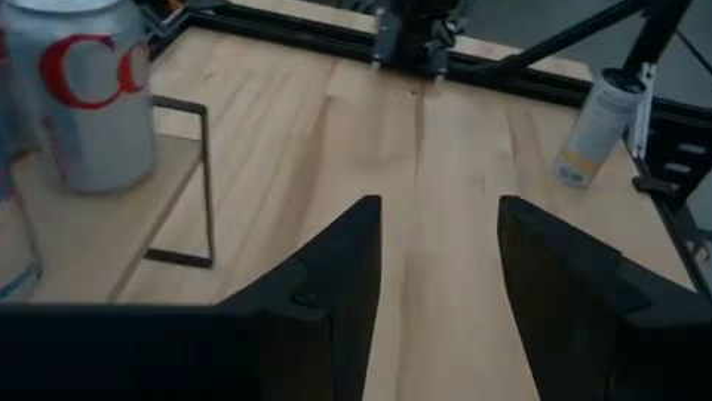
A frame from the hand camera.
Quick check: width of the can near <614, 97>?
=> approx. 2.2 in
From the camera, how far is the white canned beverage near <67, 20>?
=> approx. 9.1 in
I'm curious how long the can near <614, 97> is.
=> approx. 6.3 in
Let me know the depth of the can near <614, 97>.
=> approx. 22.3 in
